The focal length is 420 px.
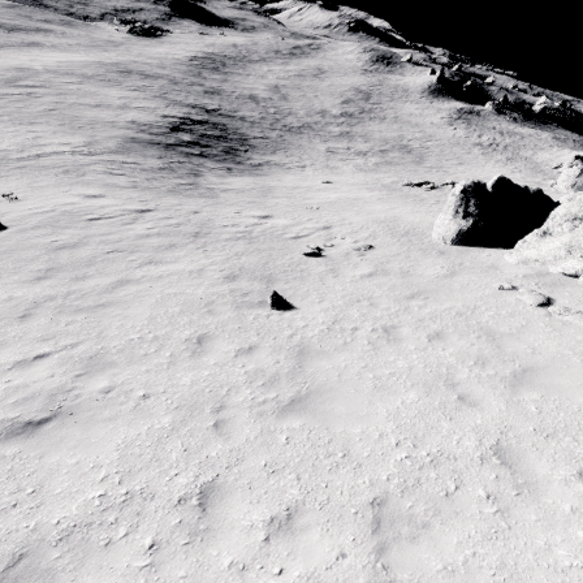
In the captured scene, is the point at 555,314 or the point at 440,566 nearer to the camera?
the point at 440,566

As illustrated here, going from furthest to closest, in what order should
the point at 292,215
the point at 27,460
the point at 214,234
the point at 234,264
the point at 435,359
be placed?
the point at 292,215
the point at 214,234
the point at 234,264
the point at 435,359
the point at 27,460

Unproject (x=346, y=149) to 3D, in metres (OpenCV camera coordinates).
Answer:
(7.04, -17.78, 54.99)

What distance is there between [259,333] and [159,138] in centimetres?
3028

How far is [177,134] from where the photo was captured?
37.8 m

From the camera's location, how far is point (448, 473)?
5.52 meters

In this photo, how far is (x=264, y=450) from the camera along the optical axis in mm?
5963

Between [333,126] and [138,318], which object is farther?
[333,126]

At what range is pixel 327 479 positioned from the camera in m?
5.44

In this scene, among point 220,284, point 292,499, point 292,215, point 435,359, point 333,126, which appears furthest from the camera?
point 333,126

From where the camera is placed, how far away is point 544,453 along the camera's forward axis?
19.1 feet

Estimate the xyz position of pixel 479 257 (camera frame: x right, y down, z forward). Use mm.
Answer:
(6554, -1143, 14681)

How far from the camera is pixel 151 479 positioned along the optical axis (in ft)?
17.9

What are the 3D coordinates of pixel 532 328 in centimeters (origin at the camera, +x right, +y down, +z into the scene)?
(552, 88, 946)

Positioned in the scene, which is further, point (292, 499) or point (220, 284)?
point (220, 284)

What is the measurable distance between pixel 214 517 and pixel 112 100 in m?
46.7

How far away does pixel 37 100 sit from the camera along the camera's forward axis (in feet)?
123

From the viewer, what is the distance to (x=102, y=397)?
277 inches

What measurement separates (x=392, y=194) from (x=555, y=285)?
1912cm

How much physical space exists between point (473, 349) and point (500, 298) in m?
3.15

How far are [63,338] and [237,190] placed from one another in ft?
62.7

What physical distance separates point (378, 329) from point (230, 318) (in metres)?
3.47

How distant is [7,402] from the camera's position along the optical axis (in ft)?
22.4
